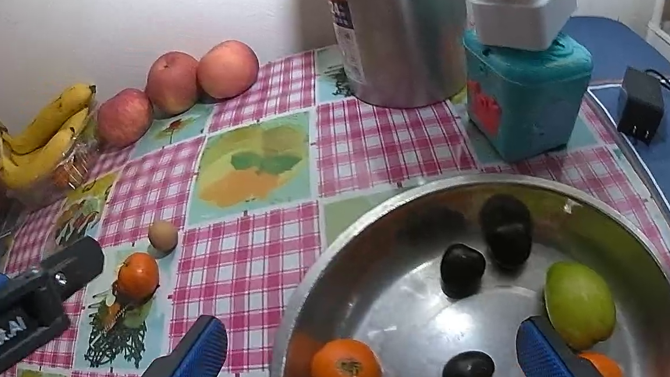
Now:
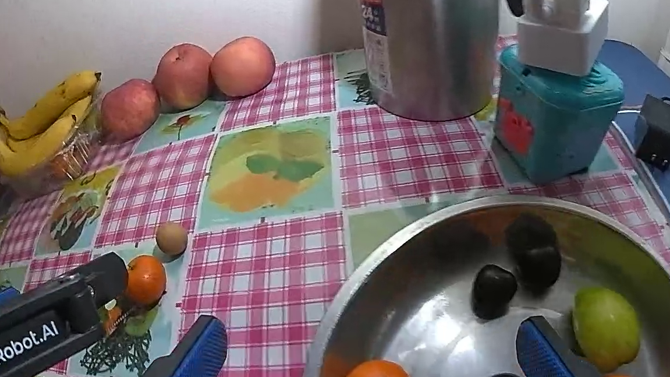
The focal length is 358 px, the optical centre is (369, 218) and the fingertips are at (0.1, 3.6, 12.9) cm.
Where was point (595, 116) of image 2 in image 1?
[560, 89]
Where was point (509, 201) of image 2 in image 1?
[475, 180]
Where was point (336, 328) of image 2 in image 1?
[303, 309]
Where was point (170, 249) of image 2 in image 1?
[162, 245]
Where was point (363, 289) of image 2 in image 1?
[329, 271]
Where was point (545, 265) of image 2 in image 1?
[515, 242]
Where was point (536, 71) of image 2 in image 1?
[496, 50]
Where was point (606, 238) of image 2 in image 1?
[583, 214]
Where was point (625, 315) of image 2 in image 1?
[598, 292]
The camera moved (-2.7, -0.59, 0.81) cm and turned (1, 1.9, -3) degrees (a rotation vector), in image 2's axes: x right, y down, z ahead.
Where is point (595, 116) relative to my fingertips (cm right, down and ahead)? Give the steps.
Same point in image 1: (560, 89)
Lens distortion: too large to triangulate
Estimated depth ≈ 19.8 cm
Right of the camera ≈ 15.1 cm
Down from the camera ≈ -6.9 cm
Offset = (right, down, depth) - fingertips = (15.1, -6.9, 19.8) - (0.1, 3.6, 12.9) = (15.0, -10.5, 6.9) cm
Would closing now pinch that exact spot? no
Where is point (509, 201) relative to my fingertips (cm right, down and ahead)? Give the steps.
Same point in image 1: (475, 180)
Lens distortion: too large to triangulate
Estimated depth ≈ 20.6 cm
Right of the camera ≈ 8.5 cm
Down from the camera ≈ -1.0 cm
Offset = (right, down, depth) - fingertips = (8.5, -1.0, 20.6) - (0.1, 3.6, 12.9) = (8.4, -4.6, 7.7) cm
Would closing now pinch that exact spot? no
